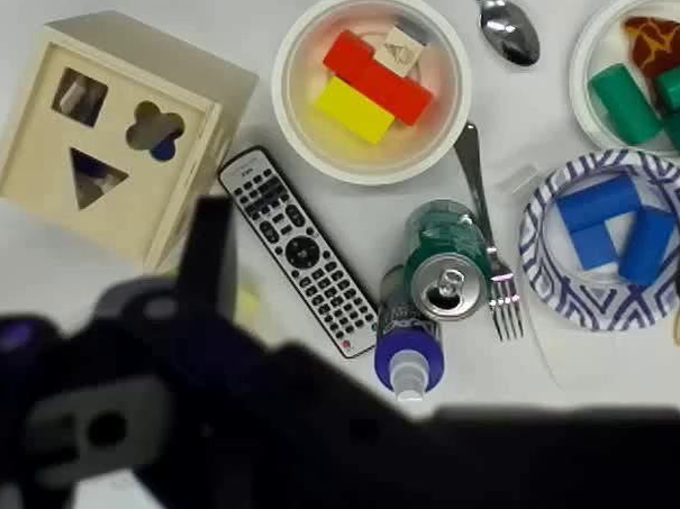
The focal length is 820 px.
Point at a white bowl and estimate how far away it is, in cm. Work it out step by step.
Location: (363, 11)
Endpoints: (301, 156), (442, 15)
Size in the image = sqrt((442 - 301)^2 + (156 - 15)^2) = 199 px
Real size: about 15.8 cm
Depth = focal length * real size / size in the image = 820 * 15.8 / 199 = 65.1 cm
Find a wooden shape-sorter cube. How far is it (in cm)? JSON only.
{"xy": [128, 107], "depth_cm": 59.6}
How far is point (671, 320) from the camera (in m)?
0.710
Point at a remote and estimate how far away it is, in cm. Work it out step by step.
Location: (253, 180)
Endpoints: (280, 268), (325, 236)
Size in the image = sqrt((325 - 280)^2 + (268 - 236)^2) = 55 px
Real size: about 5.0 cm
Depth = focal length * real size / size in the image = 820 * 5.0 / 55 = 74.5 cm
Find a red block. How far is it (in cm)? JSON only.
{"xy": [353, 54], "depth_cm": 66.2}
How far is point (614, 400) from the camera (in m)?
0.732
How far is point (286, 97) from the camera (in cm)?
67.2
